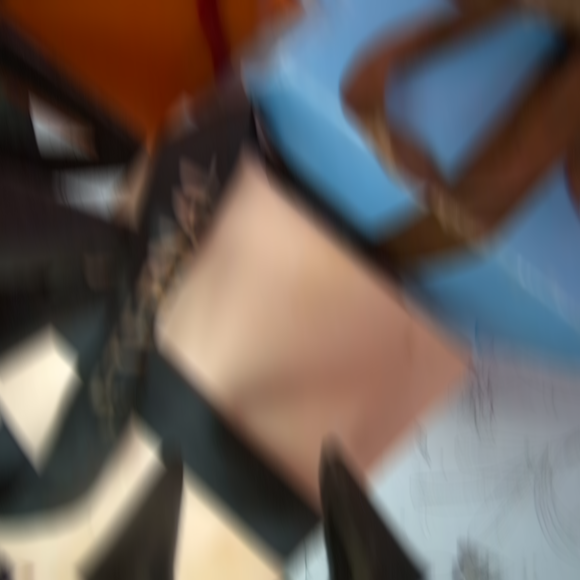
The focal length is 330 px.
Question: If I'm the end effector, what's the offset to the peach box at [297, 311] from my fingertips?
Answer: It needs 0.015 metres right, 0.032 metres up and 0.031 metres forward.

